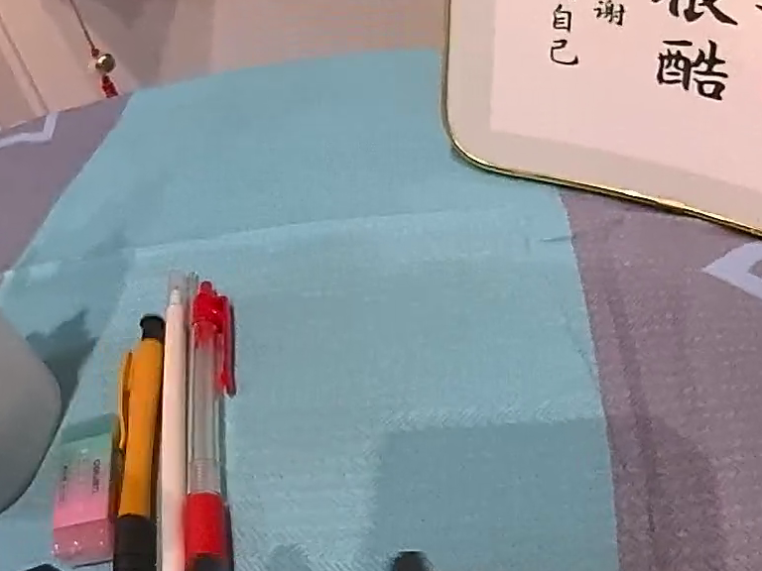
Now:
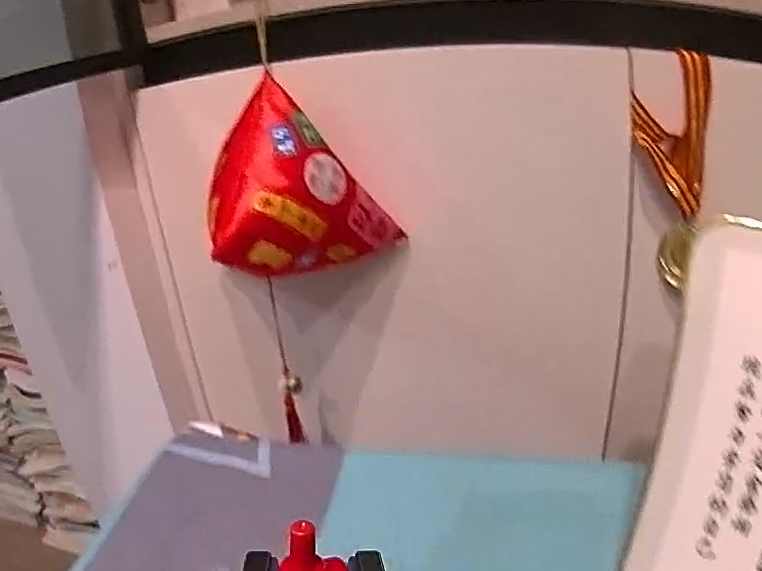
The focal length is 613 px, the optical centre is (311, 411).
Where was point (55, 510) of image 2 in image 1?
out of view
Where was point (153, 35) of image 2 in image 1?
out of view
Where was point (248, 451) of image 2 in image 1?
[37, 125]
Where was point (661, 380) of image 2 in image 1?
hidden
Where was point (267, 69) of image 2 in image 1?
out of view
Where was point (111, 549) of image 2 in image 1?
out of view
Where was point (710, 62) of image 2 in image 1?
out of view
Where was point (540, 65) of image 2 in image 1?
out of view
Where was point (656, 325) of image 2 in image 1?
out of view
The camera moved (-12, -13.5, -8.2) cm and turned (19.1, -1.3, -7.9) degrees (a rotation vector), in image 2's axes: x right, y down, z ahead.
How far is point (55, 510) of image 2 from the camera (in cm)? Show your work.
Match in image 1: out of view, so can't triangulate
Depth: about 117.9 cm
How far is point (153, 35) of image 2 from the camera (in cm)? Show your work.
Match in image 1: out of view, so can't triangulate
Depth: about 57.6 cm
